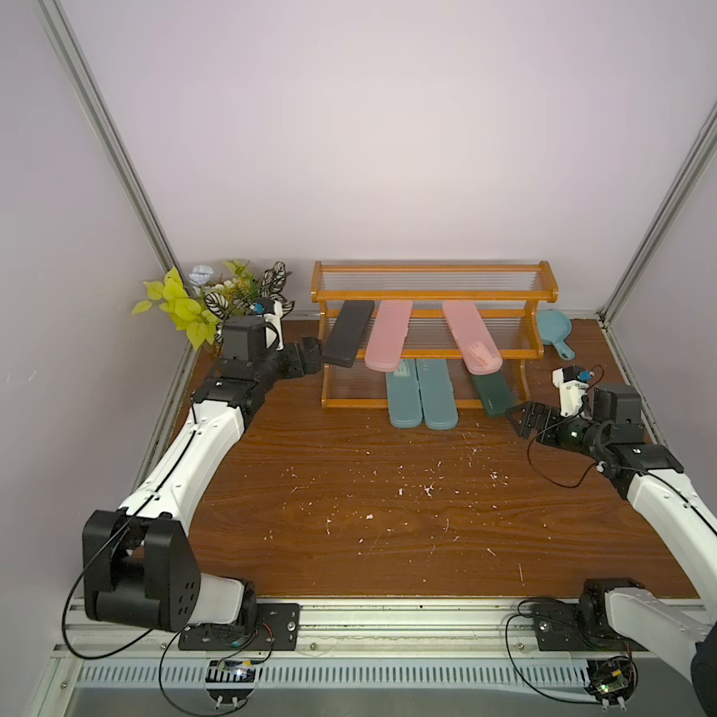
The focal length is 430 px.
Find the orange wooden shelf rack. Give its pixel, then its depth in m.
(468, 333), 0.960 m
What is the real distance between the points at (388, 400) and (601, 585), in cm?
53.2
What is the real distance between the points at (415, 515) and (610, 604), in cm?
36.4
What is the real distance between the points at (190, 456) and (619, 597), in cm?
62.7
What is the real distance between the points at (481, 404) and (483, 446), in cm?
9.7
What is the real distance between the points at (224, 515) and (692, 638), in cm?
77.4
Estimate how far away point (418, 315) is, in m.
1.013
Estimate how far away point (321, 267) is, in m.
0.926
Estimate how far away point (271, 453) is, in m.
0.979
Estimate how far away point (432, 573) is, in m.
0.810
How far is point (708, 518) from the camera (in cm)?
49.1
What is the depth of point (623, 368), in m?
1.172
